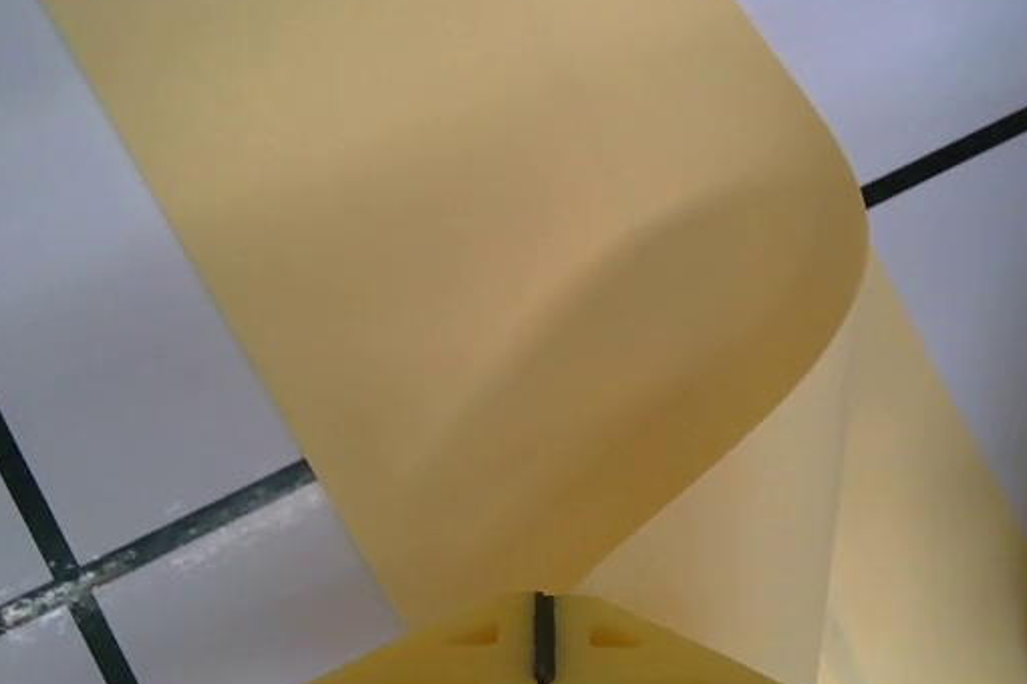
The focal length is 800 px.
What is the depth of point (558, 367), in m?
0.125
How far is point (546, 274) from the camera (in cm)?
12.5
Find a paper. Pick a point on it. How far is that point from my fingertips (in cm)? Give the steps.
Where the fingertips would meet: at (545, 636), depth ≈ 9.4 cm
Paper: at (518, 220), depth ≈ 12.5 cm
Ahead = object depth − fingertip depth = 12.5 − 9.4 = 3.1 cm
Right of the fingertips ≈ -0.4 cm
Down from the fingertips ≈ -5.4 cm
Distance = √(ahead² + right² + down²) = √(3.1² + (-0.4)² + (-5.4)²) = 6.2 cm
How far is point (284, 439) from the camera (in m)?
0.120
